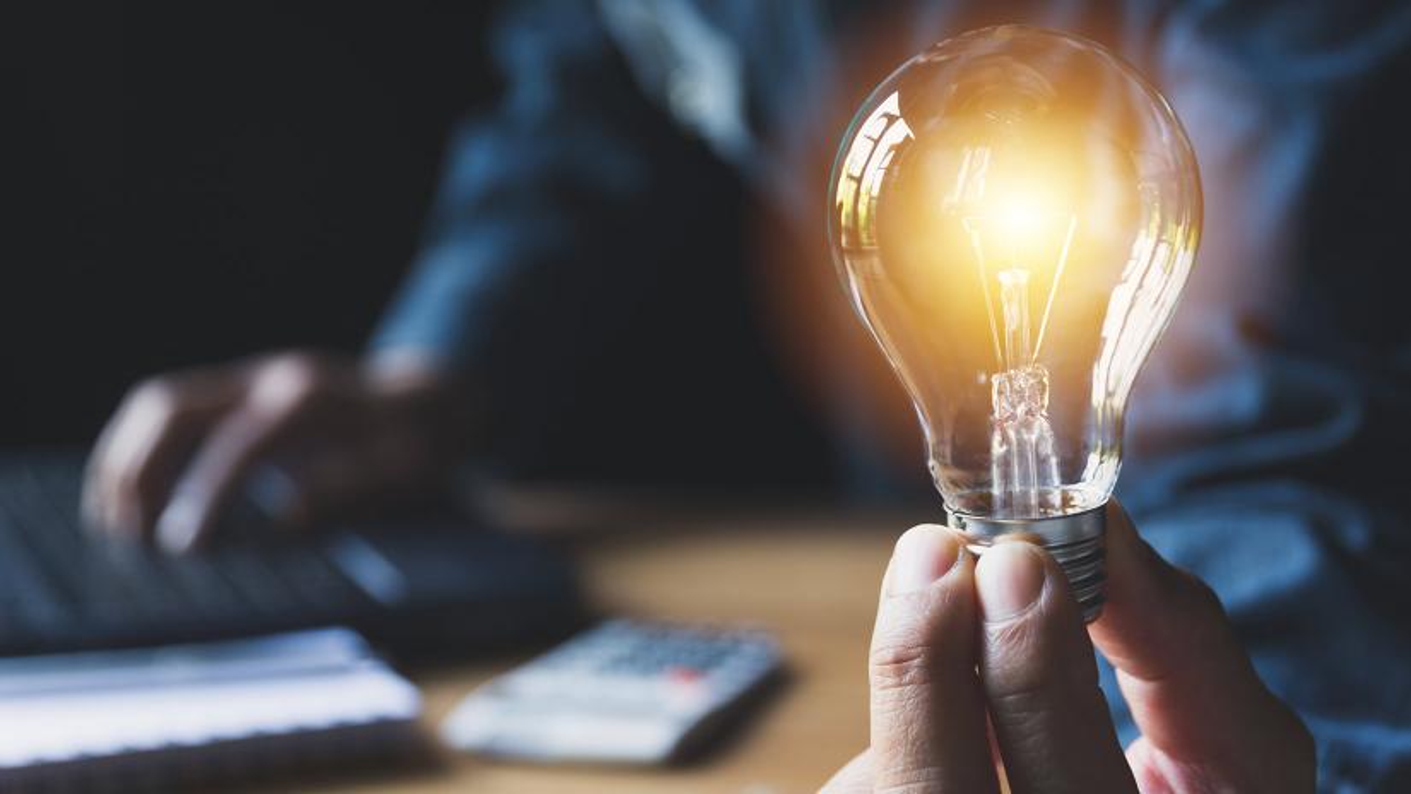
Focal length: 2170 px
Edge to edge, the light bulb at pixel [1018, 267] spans 6 cm.
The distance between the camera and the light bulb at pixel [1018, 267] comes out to 37 cm.
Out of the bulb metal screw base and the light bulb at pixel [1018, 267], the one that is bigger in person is the light bulb.
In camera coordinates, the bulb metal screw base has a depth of 33 cm.
